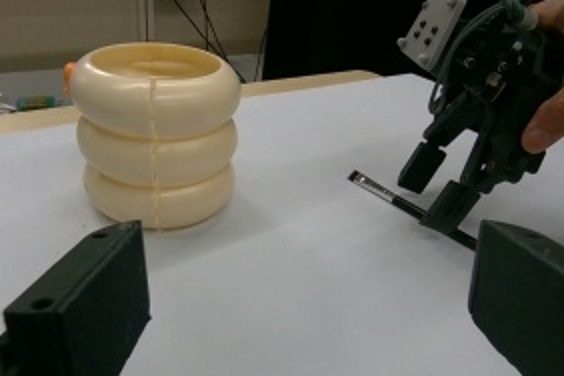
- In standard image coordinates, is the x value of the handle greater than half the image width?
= yes
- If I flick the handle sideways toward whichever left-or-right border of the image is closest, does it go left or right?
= right
